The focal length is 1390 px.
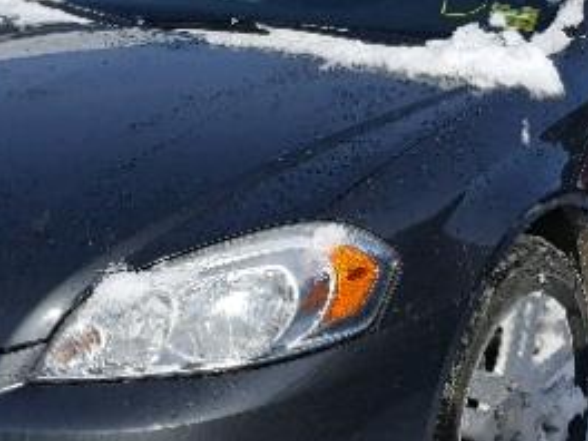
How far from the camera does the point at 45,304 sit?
7.11 ft

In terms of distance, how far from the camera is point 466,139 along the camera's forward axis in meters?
2.65

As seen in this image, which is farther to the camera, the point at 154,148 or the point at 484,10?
the point at 484,10

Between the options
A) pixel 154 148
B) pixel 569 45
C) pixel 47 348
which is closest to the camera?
pixel 47 348

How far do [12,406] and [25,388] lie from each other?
0.03 meters

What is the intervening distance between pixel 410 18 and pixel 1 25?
3.40 feet

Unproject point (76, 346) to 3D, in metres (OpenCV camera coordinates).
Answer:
(-0.34, 0.20, 2.16)

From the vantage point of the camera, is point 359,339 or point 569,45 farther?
point 569,45

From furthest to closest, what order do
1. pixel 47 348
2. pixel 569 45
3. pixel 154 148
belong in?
pixel 569 45 > pixel 154 148 > pixel 47 348

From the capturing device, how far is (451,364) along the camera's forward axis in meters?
2.50

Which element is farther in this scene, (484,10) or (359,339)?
(484,10)

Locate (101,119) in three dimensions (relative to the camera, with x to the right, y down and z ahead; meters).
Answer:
(-0.37, -0.20, 2.67)

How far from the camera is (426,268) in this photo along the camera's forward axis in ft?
8.00

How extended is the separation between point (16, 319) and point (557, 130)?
125 centimetres

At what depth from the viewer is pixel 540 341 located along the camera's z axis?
2878 millimetres

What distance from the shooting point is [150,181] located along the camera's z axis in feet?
7.89

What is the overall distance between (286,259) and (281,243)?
3cm

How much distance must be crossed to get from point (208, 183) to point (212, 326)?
0.29 m

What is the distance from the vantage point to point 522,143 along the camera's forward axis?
275 cm

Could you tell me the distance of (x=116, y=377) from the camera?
2155mm

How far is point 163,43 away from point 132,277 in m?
1.07

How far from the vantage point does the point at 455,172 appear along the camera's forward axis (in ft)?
8.41

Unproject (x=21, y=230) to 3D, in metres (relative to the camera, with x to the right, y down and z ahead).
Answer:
(-0.45, 0.02, 2.29)
